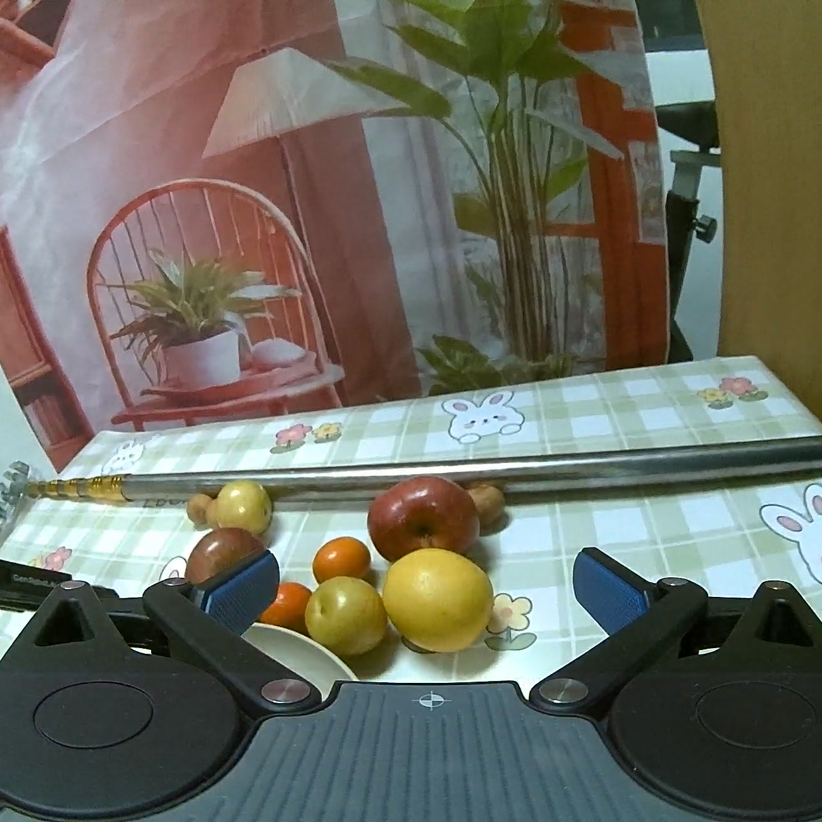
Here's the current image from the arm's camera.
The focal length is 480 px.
If this photo were flipped vertically, which side of the yellow-green plum would the dark red fruit at pixel x=220, y=551 appear on, right or left? -> Left
In a pixel editor, which arrow, right or left, would you hold to drag a marker placed on the red apple over to the dark red fruit at pixel x=220, y=551? -> Left
